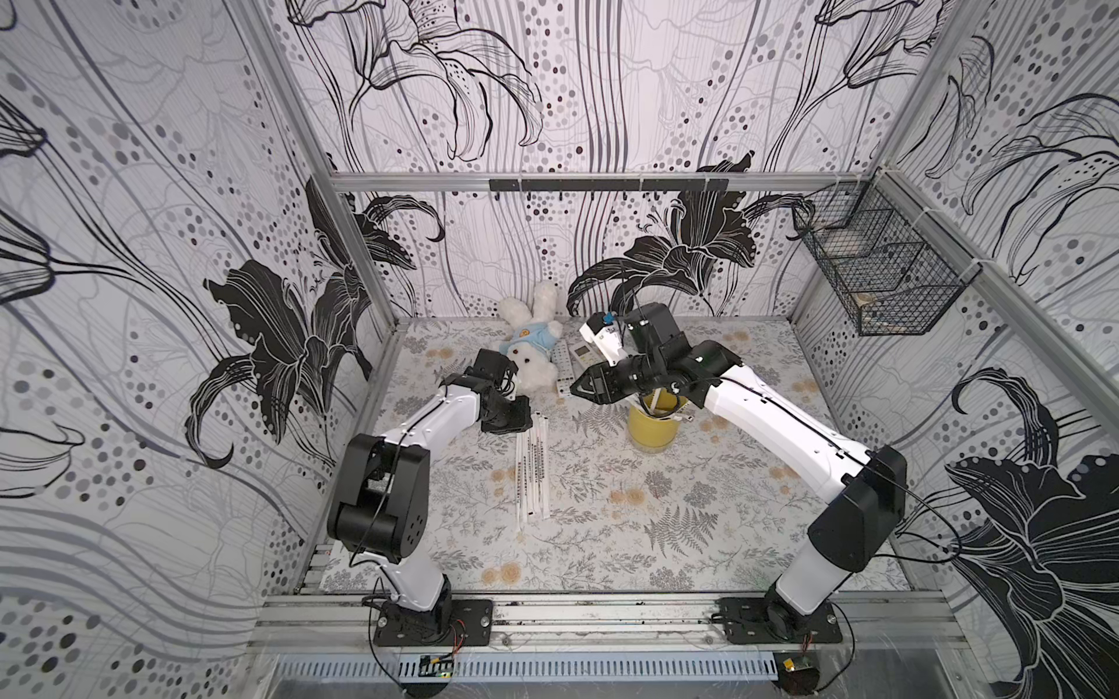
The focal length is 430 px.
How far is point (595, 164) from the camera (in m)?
0.937
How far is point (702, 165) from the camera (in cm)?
94.0
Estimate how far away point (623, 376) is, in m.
0.669
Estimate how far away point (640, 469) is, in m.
0.944
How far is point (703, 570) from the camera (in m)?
0.811
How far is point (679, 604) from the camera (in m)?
0.778
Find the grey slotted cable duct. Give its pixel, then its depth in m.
(727, 669), 0.713 m
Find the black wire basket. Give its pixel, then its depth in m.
(883, 257), 0.910 m
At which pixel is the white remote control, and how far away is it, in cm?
(560, 355), 113.1 cm
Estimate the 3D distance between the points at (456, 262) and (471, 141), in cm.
32.7
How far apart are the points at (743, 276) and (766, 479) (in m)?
0.552
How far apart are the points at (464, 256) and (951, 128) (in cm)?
103.7
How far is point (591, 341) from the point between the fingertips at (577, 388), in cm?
10.5
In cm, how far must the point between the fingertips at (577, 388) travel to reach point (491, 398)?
15.4
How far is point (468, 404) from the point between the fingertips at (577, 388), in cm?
20.7
